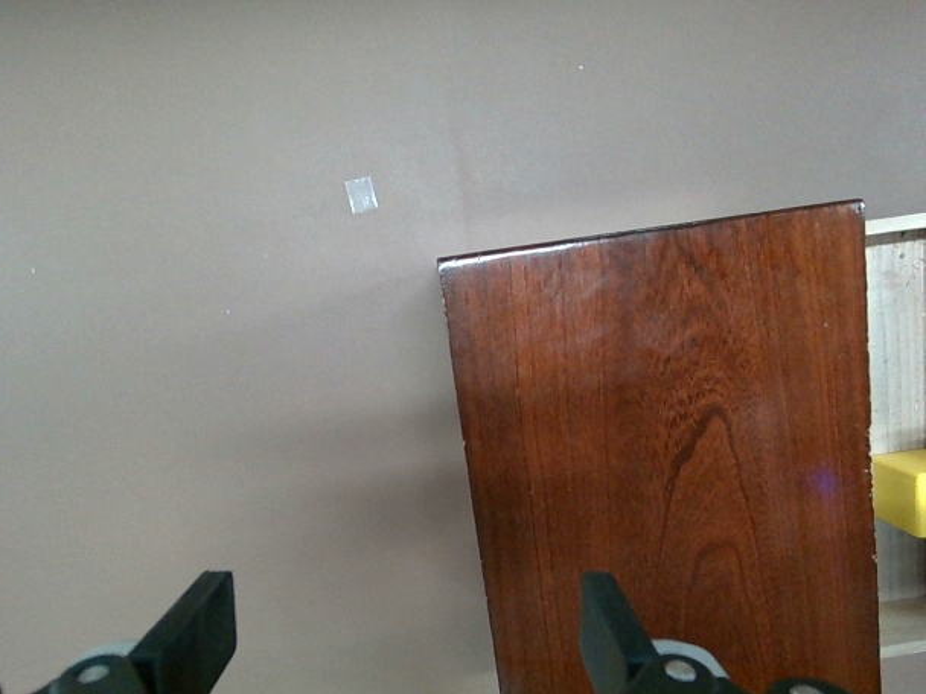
1. Does the yellow block @ (900, 471) lie on the left-hand or right-hand side of the gripper?
(A) right (B) left
A
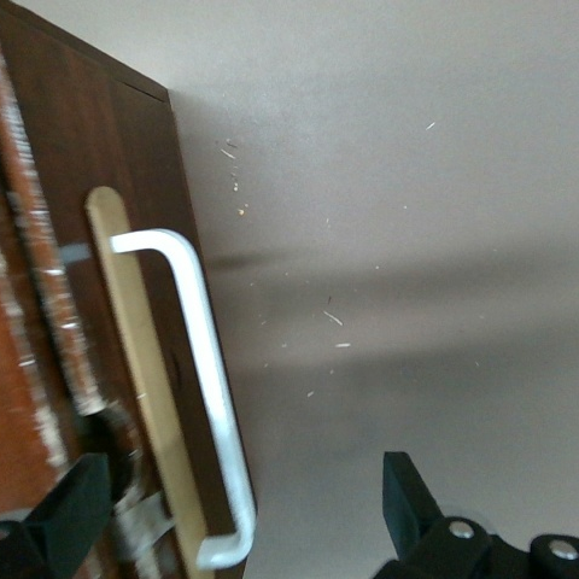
2. Does the white handle @ (221, 551) lie on the left-hand or right-hand side of the gripper?
(A) right (B) left
B
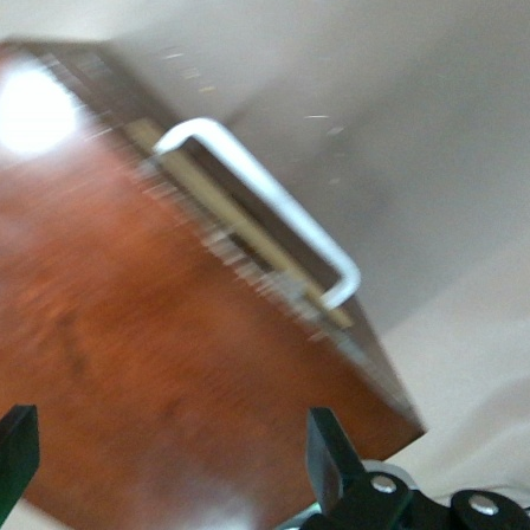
3. Does the white handle @ (211, 133) lie on the left-hand or right-hand side of the gripper?
(A) left (B) right
B
